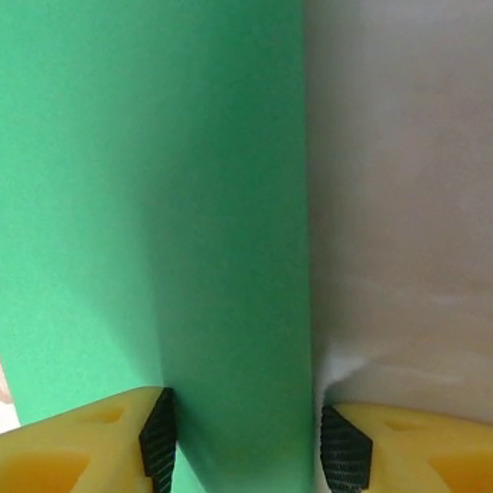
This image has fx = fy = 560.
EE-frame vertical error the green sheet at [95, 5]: Up by 2.5 inches
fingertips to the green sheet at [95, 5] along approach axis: 0.5 inches
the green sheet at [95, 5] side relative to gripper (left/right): Left
